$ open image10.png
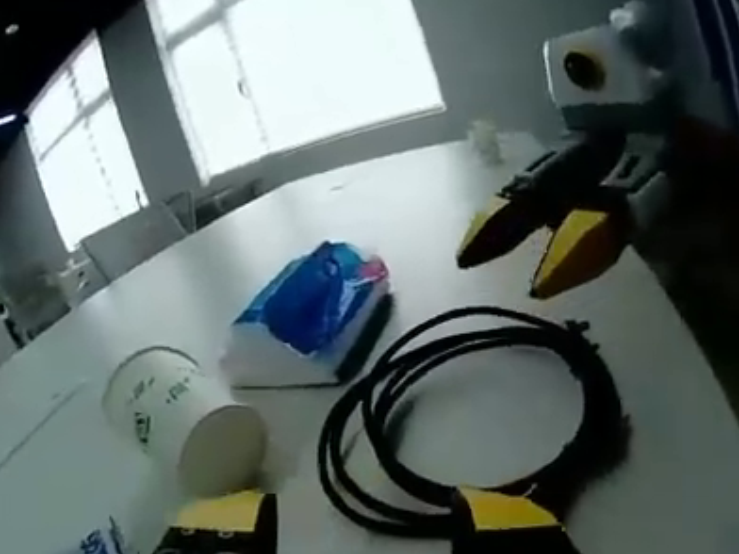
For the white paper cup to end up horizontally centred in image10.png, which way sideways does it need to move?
right
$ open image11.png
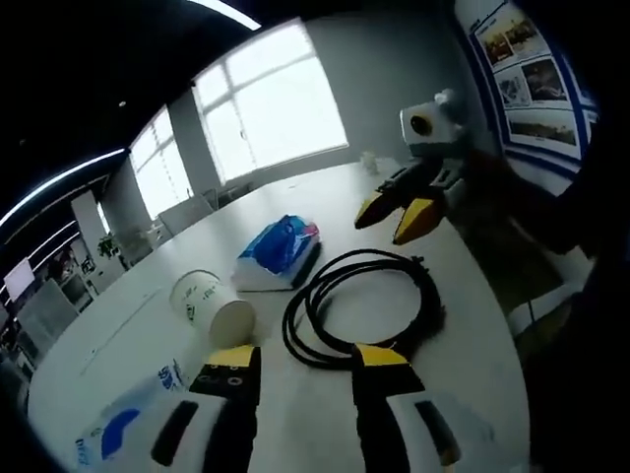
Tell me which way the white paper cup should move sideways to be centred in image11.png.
right
